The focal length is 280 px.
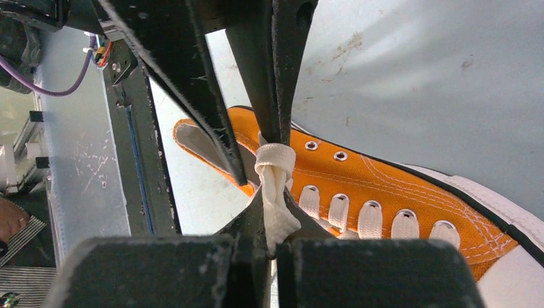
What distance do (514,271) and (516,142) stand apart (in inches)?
2.69

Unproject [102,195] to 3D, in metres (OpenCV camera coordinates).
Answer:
(-0.301, 0.072, 0.480)

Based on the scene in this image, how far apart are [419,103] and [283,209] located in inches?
4.82

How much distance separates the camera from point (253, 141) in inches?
7.38

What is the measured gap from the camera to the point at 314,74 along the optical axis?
0.708 feet

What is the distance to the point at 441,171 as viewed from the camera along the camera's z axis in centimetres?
16.5

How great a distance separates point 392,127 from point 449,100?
0.116ft

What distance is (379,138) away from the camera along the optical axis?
0.187 metres

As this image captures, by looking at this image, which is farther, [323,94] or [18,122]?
[18,122]

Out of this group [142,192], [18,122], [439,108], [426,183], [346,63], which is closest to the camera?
[426,183]

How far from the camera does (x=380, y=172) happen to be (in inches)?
5.95

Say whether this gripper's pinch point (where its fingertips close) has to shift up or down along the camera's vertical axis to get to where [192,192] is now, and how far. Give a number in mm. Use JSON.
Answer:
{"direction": "down", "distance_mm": 26}

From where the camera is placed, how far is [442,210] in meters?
0.132

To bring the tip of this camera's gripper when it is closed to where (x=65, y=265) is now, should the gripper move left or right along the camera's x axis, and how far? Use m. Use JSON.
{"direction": "left", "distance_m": 0.024}

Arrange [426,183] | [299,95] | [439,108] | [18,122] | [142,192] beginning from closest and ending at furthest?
[426,183] < [439,108] < [299,95] < [142,192] < [18,122]

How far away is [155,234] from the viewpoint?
1.224 ft

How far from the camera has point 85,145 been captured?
0.521m

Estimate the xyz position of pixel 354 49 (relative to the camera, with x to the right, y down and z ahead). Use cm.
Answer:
(5.7, -7.5, 19.5)

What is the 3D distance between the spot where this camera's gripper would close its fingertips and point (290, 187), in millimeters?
10

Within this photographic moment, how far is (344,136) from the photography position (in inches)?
7.98

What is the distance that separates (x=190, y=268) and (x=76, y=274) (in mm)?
13

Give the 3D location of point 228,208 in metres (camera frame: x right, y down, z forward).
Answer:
(-0.047, 0.055, 0.285)

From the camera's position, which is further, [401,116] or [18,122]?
[18,122]

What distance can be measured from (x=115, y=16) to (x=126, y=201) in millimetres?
413

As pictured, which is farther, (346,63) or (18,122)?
(18,122)

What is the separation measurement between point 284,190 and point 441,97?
115mm

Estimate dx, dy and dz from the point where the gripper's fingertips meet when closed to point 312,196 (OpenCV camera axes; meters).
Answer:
(0.022, 0.006, 0.004)
